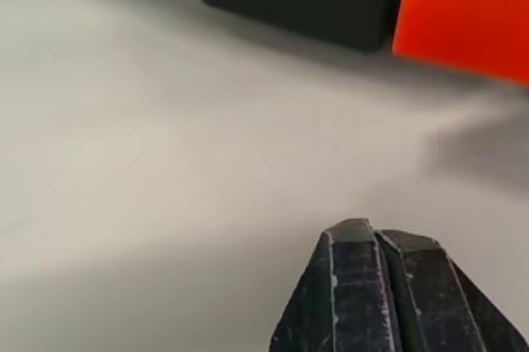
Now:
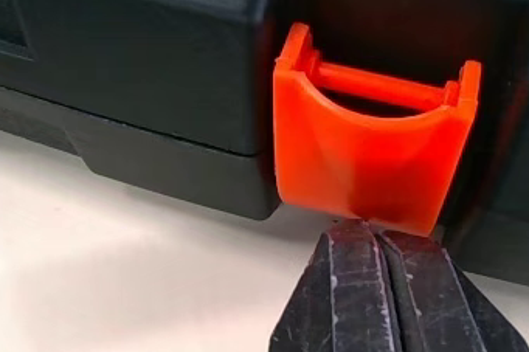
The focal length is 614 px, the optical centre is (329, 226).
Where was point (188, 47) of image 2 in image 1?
out of view
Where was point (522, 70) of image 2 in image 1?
out of view
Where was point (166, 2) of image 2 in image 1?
out of view
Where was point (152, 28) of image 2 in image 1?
out of view
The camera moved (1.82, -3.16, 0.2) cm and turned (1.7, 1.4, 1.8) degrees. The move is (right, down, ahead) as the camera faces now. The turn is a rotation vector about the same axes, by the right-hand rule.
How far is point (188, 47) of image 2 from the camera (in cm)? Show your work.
Same point in image 1: out of view, so can't triangulate
Depth ≈ 8.4 cm
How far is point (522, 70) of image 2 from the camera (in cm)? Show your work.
Same point in image 1: out of view, so can't triangulate
Depth ≈ 7.6 cm
